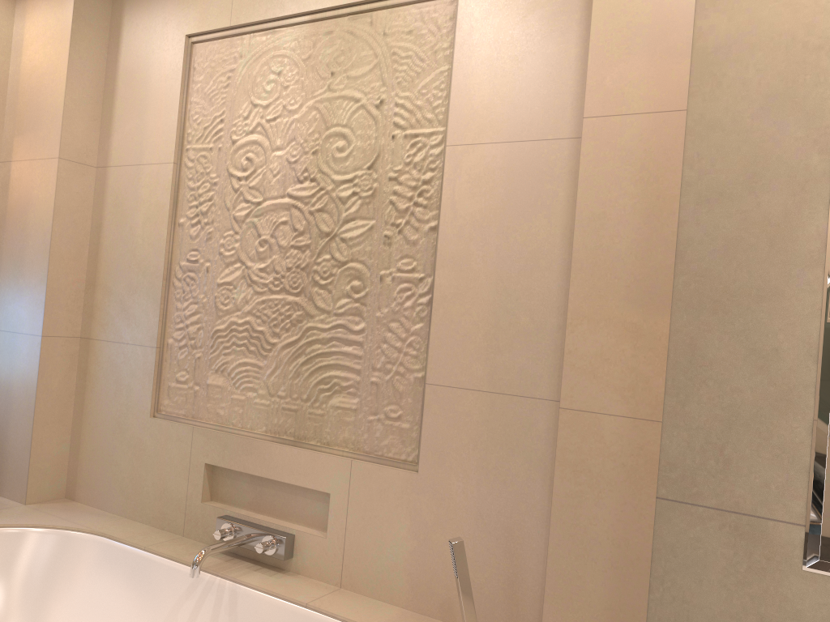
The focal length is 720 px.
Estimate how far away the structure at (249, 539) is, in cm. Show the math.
Opposite edges: (192, 562), (294, 542)
Real size ≈ 30.0 cm
Apparent size = sqrt((294 - 192)^2 + (562 - 542)^2) = 104 px
Depth = focal length * real size / apparent size = 720 * 30.0 / 104 = 207.7 cm
